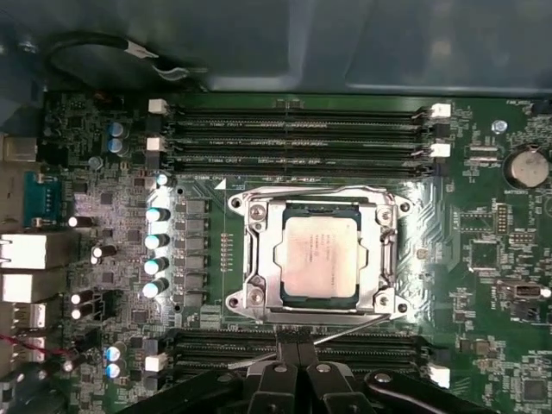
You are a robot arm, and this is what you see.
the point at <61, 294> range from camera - 8 inches.
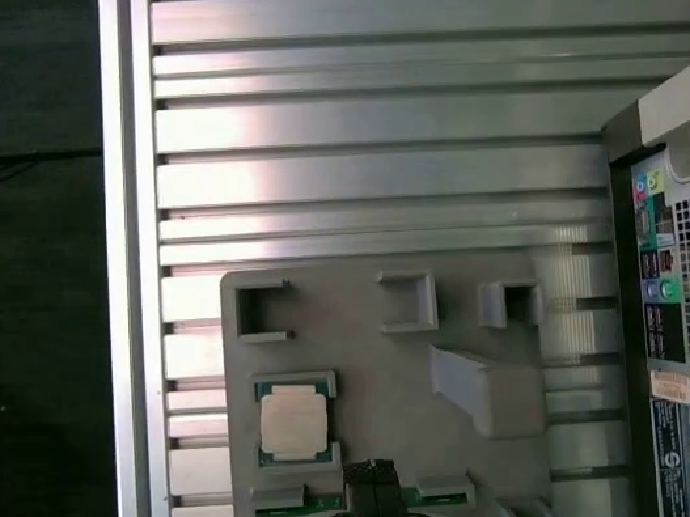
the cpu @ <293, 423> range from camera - 13 inches.
